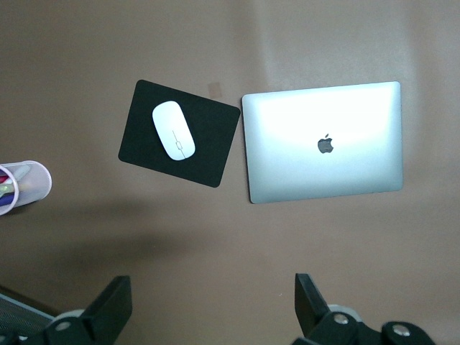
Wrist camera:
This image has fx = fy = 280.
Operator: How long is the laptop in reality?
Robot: 303 millimetres.
